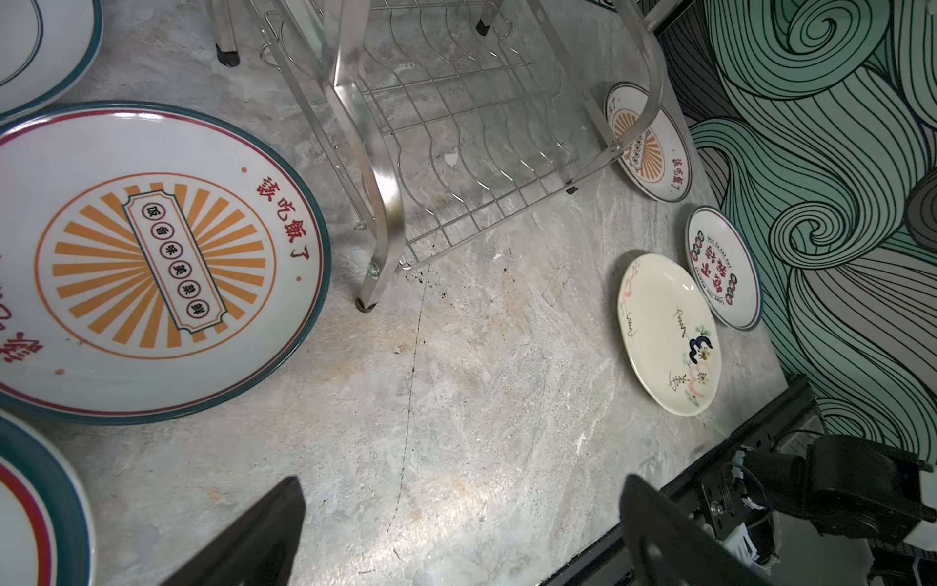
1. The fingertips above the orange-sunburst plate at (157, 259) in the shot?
No.
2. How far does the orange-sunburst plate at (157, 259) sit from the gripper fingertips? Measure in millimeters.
Roughly 256 millimeters.
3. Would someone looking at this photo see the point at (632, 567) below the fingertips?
Yes.
